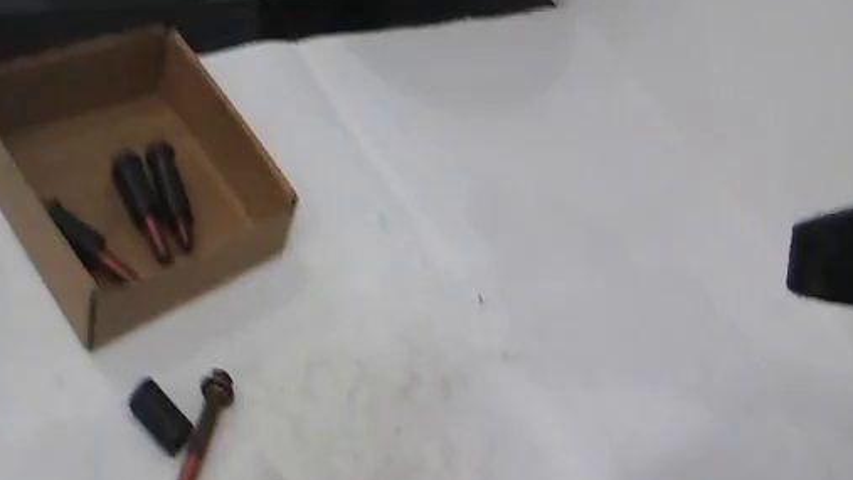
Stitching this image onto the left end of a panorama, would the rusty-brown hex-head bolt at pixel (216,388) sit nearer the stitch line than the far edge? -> No
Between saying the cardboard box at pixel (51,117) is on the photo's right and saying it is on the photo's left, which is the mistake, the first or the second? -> The first
